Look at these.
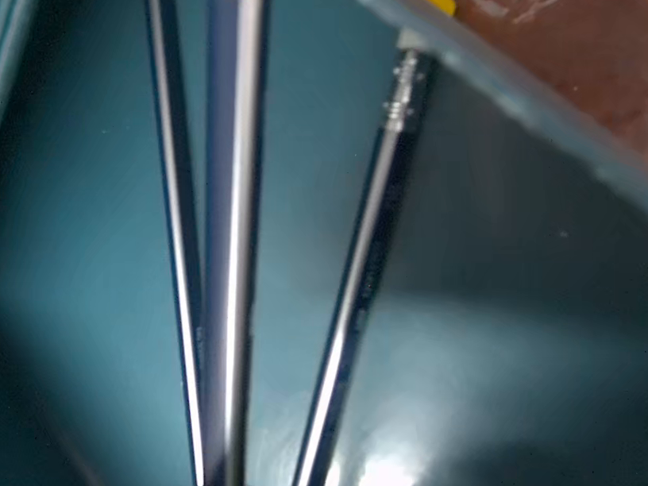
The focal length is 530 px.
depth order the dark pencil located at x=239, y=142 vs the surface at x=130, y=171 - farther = The surface at x=130, y=171.
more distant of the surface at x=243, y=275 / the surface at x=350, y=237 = The surface at x=350, y=237.
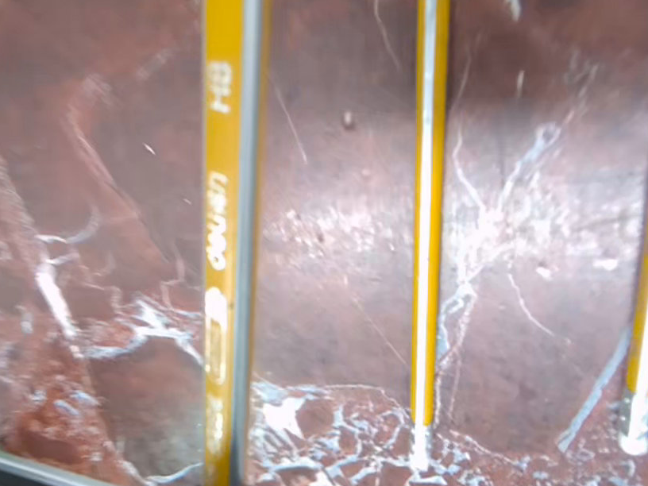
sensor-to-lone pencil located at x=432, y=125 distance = 0.151 m.
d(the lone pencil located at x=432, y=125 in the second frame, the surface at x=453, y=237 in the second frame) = 0.032 m.
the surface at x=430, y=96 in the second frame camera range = 0.147 m.
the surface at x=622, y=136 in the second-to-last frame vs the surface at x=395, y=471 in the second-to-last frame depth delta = 0.032 m.
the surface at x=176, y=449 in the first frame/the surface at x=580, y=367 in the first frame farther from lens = The surface at x=176, y=449 in the first frame.
